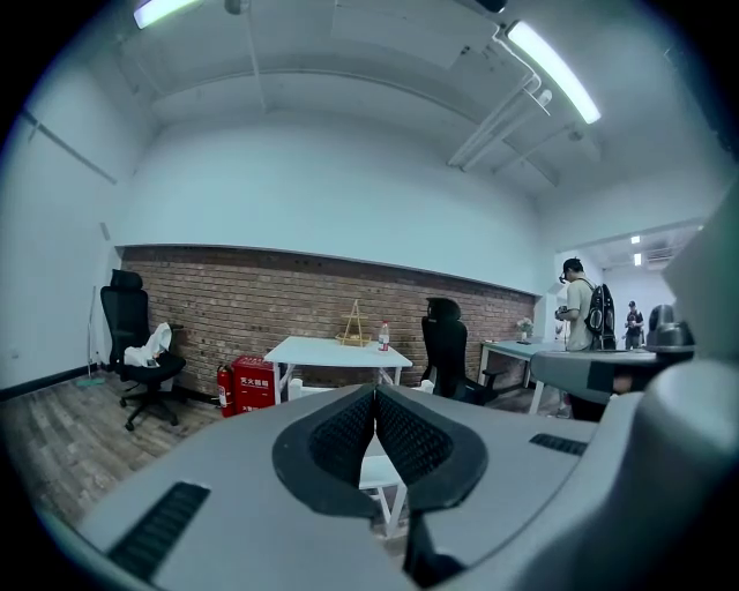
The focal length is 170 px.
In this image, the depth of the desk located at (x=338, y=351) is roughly 3.5 ft.
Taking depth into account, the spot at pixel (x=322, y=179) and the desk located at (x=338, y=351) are 4.6 ft apart.
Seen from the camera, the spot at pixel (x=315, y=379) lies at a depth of 4.5 ft.
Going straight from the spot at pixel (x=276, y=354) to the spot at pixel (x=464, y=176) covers 8.4 ft.
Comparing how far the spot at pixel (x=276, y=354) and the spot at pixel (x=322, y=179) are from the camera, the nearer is the spot at pixel (x=276, y=354).
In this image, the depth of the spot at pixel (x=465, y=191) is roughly 5.6 ft.
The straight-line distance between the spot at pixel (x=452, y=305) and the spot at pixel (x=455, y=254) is 2.5 ft.
